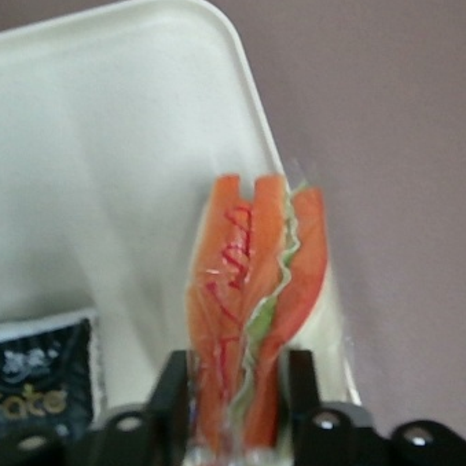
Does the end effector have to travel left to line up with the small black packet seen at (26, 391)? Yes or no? yes
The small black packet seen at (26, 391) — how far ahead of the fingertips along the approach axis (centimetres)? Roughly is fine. about 6 cm
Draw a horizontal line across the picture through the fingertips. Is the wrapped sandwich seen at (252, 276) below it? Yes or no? no
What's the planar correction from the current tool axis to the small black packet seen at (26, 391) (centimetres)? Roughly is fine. 9 cm to the left, then 4 cm down
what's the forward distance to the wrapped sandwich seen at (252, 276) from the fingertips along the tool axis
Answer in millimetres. about 19 mm
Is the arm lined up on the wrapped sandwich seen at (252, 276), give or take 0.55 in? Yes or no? no
